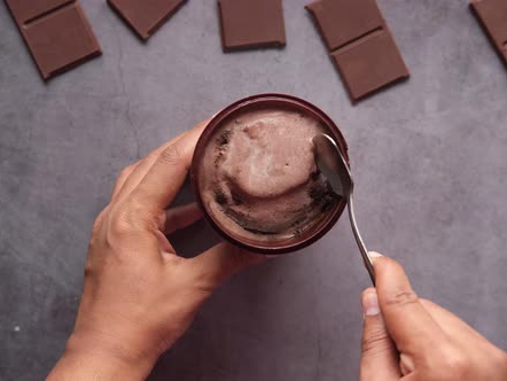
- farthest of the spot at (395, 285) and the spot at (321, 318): The spot at (321, 318)
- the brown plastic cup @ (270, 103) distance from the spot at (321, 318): 22.0 cm
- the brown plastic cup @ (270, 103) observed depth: 38.4 cm
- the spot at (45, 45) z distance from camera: 54.2 cm
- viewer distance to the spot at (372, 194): 54.2 cm
